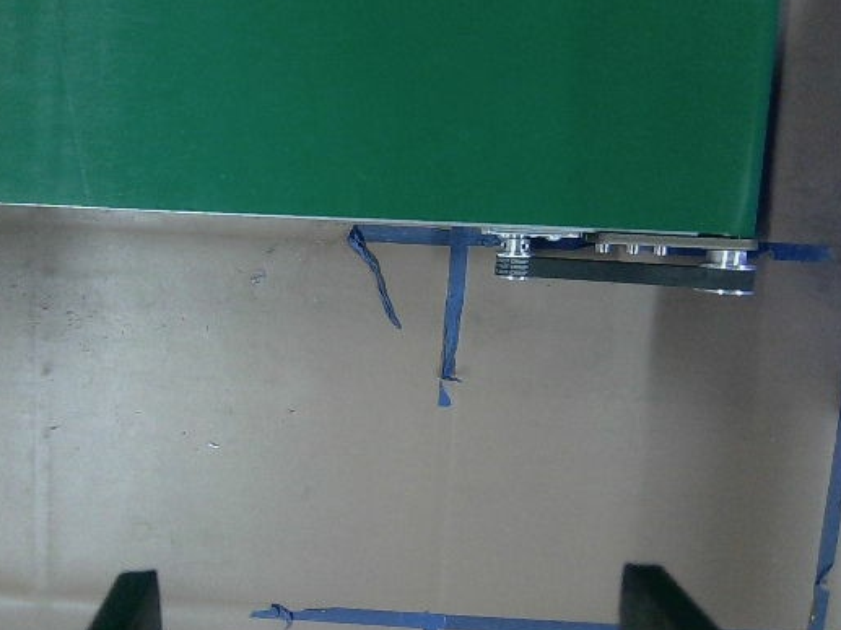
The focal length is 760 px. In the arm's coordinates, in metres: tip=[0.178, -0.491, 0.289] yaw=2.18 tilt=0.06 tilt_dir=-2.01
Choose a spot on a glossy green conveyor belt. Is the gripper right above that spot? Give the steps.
Glossy green conveyor belt: at (477, 72)
Where the gripper would land: (366, 378)
Offset right in the picture ≈ 0.056 m
Offset up in the picture ≈ 0.160 m
Picture right, in the arm's axes = (cos(yaw), sin(yaw)) = (cos(2.18), sin(2.18)) = (-0.572, 0.820)
Picture up, in the arm's axes = (-sin(yaw), cos(yaw)) = (-0.820, -0.572)
Move = offset right · picture right + offset up · picture up = 0.056 · (-0.572, 0.820) + 0.160 · (-0.820, -0.572) = (-0.163, -0.046) m
Goal = tip + move = (0.178, -0.491) + (-0.163, -0.046) = (0.015, -0.537) m
Length of the move = √((-0.163)² + (-0.046)²) = 0.169 m
Lined up (within 0.02 m)? 0.169 ≥ 0.02, so no
